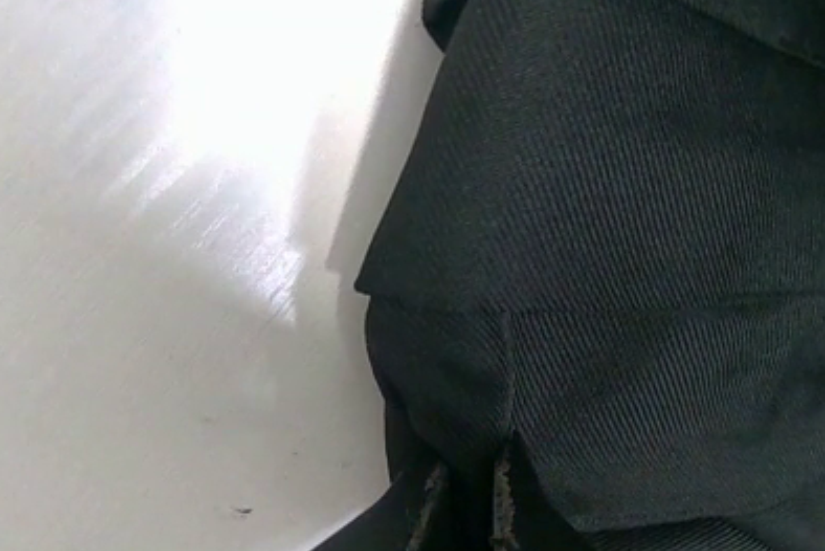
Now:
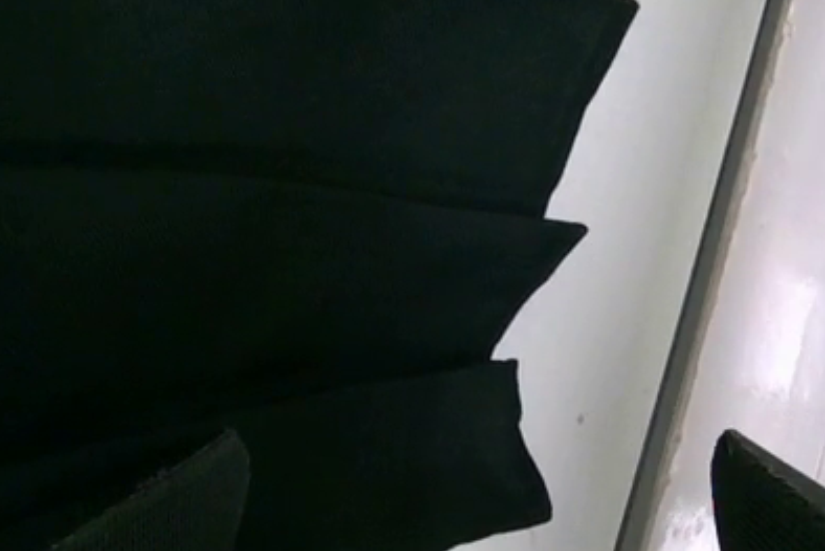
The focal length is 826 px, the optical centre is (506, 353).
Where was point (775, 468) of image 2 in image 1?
on the gripper
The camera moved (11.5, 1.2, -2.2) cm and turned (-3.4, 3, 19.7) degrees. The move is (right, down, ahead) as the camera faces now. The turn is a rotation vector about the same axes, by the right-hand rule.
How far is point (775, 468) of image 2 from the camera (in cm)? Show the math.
In image 1: it moves with the camera, so can't triangulate
Depth ≈ 12.2 cm
